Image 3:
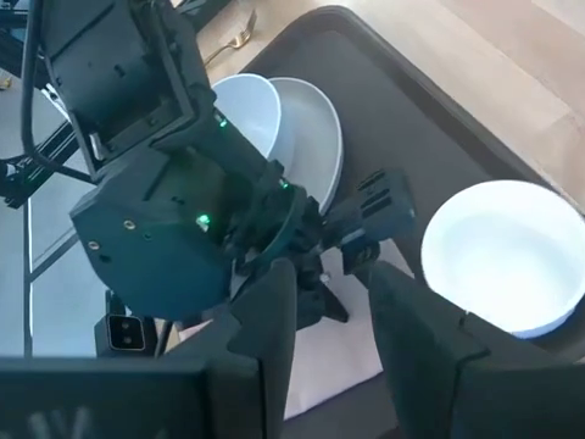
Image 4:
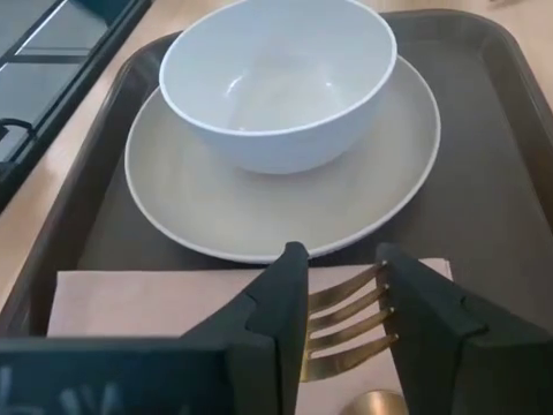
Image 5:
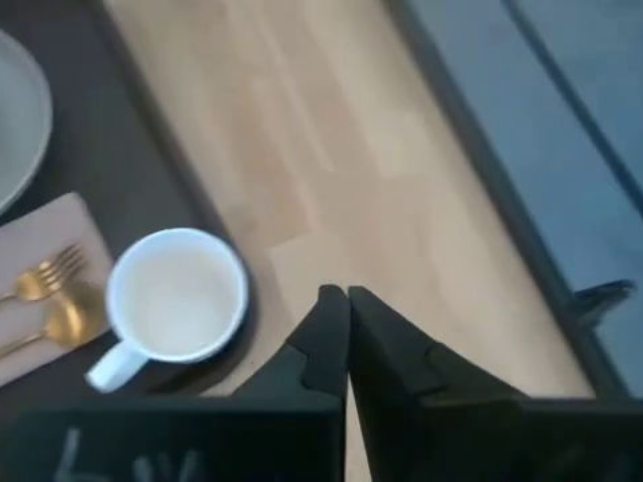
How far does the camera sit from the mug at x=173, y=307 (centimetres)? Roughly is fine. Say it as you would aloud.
Twenty-nine centimetres.
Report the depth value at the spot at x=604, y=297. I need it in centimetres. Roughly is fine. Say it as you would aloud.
Forty-two centimetres.
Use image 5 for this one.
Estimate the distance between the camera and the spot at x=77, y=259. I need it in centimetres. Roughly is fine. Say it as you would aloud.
Thirty-three centimetres.
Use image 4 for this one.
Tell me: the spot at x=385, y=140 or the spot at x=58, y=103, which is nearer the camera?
The spot at x=385, y=140.
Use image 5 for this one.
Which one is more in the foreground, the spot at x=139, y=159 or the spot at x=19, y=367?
The spot at x=19, y=367.
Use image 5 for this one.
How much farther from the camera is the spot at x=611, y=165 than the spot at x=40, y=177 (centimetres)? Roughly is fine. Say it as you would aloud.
One hundred thirty-five centimetres.
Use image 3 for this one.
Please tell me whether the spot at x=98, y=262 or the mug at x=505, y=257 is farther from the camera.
The mug at x=505, y=257.
